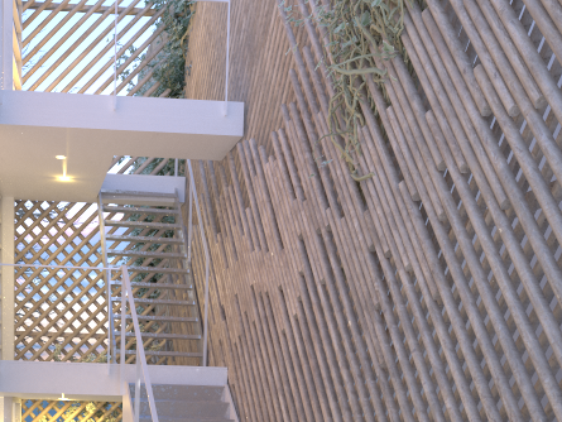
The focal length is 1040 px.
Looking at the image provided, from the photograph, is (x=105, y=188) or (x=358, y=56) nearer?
(x=358, y=56)

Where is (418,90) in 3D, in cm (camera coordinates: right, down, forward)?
(42, -33, 360)

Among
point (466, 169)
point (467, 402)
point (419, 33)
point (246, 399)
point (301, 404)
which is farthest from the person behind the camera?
point (246, 399)

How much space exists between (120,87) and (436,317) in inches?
197

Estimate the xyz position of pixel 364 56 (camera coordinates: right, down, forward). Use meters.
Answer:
(0.25, -0.44, 3.64)

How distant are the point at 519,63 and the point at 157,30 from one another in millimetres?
5263

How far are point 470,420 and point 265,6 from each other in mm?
3252

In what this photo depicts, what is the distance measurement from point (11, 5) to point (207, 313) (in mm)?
2176

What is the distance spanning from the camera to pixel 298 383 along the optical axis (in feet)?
14.2

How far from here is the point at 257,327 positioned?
5.05 metres

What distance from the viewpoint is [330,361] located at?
3.96 meters

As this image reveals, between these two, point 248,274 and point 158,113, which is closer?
point 248,274

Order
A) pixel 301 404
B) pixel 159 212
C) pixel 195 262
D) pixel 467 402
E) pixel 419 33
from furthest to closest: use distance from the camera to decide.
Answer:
1. pixel 159 212
2. pixel 195 262
3. pixel 301 404
4. pixel 419 33
5. pixel 467 402

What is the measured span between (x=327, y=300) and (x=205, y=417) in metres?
1.48

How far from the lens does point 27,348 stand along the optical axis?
7.29 m

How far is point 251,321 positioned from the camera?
519 cm

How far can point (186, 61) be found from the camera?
25.4 ft

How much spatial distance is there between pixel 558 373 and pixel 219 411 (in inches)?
67.6

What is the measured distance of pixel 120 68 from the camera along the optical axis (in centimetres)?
775

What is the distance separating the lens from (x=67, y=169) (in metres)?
6.57

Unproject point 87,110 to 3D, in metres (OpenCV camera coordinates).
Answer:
(-0.98, -0.48, 5.72)

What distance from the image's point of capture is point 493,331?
2901mm

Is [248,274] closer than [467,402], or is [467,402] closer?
[467,402]
